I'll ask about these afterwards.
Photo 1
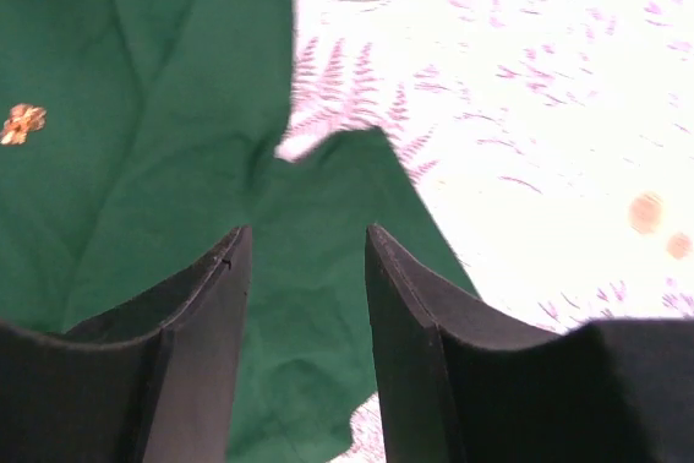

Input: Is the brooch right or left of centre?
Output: left
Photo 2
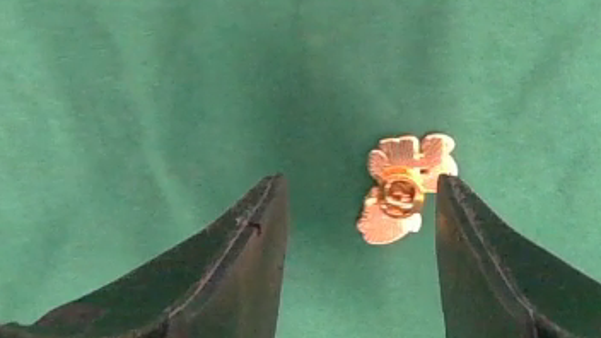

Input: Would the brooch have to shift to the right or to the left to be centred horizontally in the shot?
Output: left
